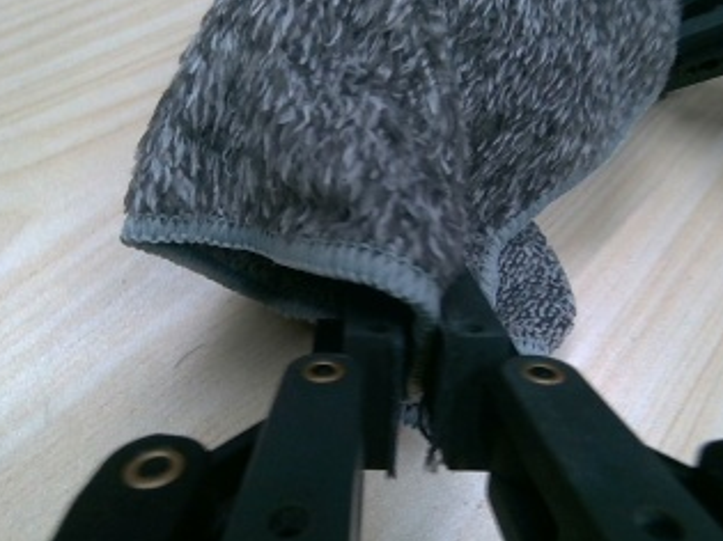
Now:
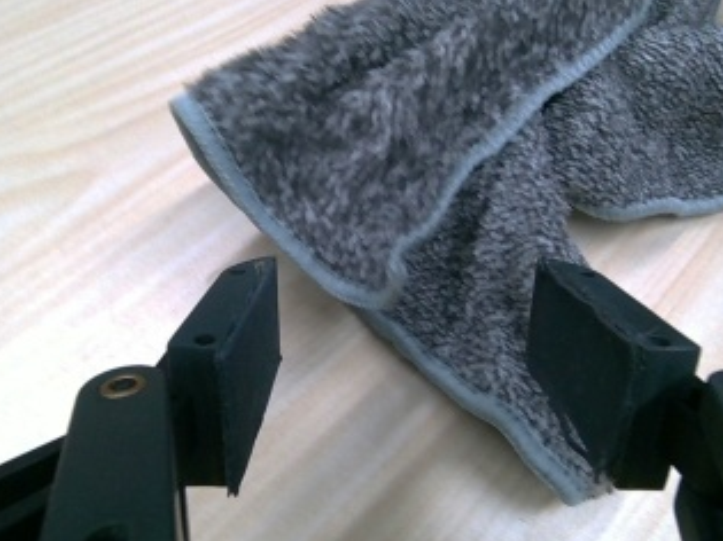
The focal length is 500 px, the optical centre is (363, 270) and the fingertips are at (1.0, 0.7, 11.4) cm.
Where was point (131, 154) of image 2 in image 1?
[76, 190]
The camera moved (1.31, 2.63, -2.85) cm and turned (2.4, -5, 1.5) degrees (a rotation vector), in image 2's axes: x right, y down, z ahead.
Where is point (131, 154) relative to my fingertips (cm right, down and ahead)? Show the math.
Same point in image 1: (76, 190)
Lens distortion: small
With the camera's turn undone = (76, 190) rotated by (-2.4, 5, -1.5) degrees = (131, 221)
Shift in y = 221 - 154 = 67 px
Pixels from centre = 221 - 270 = -49 px
Depth = (focal length × move down - pixels from centre × move ahead) / shift = (500 × 2.63 - (-49) × (-2.85)) / 67 = (1315 - 139.65) / 67 = 1175.35 / 67 = 17.5 cm
Right of the camera = (x - centre x) × depth / focal length = (131 - 363) × 17.5 / 500 = -8.1 cm
Down from the camera = (y - centre y) × depth / focal length = (154 - 270) × 17.5 / 500 = -4.1 cm
From the fingertips = (right, down, depth) - fingertips = (-8.1, -4.1, 17.5) - (1.0, 0.7, 11.4) = (-9.1, -4.8, 6.1) cm
Would the fingertips close on that exact spot? no
